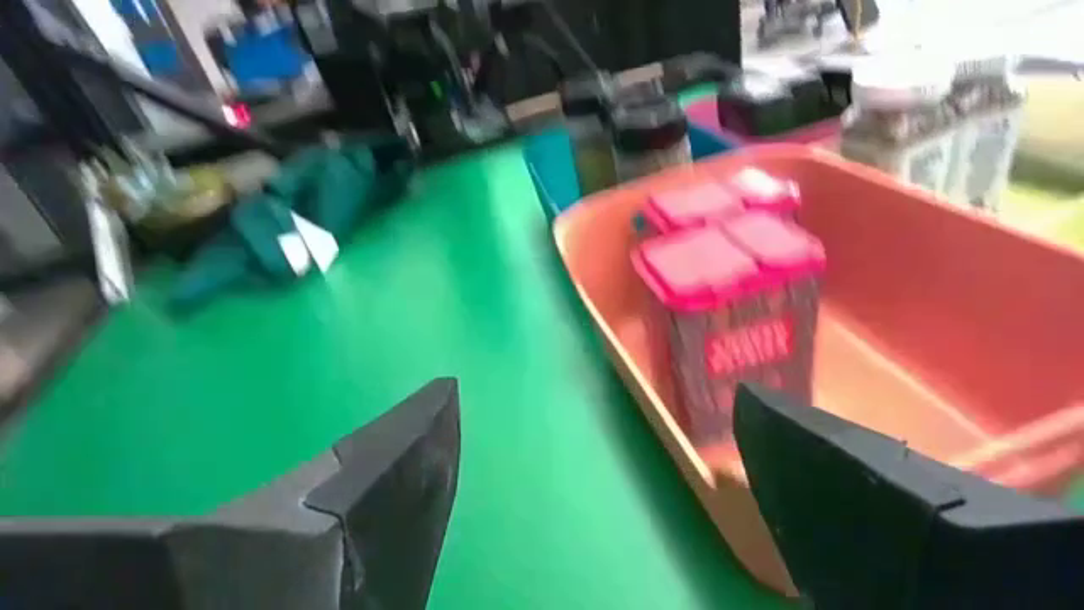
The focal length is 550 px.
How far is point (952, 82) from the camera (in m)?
0.270
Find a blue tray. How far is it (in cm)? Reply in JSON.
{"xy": [547, 149], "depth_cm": 46.3}
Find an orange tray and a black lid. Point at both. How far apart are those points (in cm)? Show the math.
Orange tray: pixel (951, 365), depth ~ 23.3 cm
Black lid: pixel (649, 124), depth ~ 30.9 cm
Difference across the image ~ 17.2 cm
Depth difference = 30.9 - 23.3 = 7.6 cm
Straight-line distance = sqrt(difference across the image**2 + depth difference**2) = sqrt(17.2**2 + 7.6**2) = 18.8 cm
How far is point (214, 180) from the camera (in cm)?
57.0
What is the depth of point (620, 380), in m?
0.300
